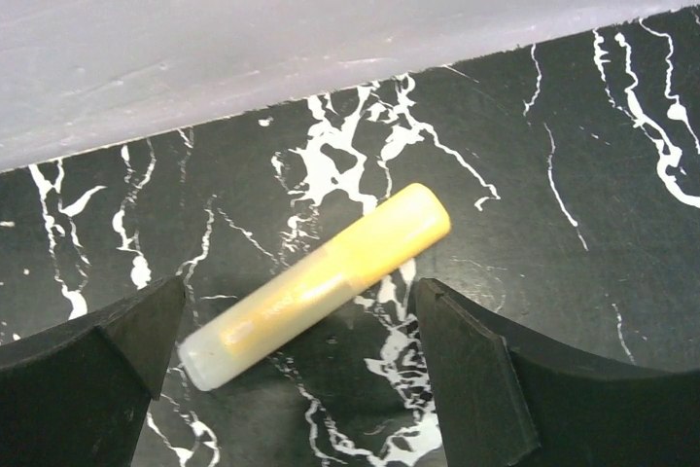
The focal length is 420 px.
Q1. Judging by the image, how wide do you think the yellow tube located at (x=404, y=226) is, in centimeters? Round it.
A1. approx. 2 cm

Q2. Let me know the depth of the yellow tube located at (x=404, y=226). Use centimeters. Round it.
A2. approx. 16 cm

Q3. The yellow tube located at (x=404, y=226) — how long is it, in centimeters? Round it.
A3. approx. 12 cm

